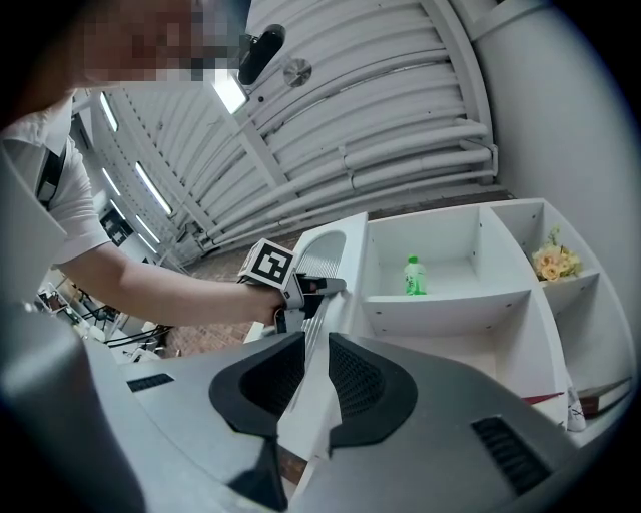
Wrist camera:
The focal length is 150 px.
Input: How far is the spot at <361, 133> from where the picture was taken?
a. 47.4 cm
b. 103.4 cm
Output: b
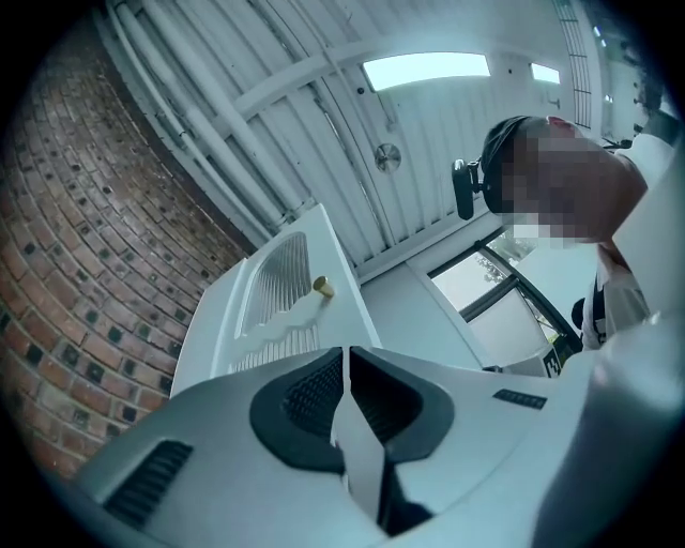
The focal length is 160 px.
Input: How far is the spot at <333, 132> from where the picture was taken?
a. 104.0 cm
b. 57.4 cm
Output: a
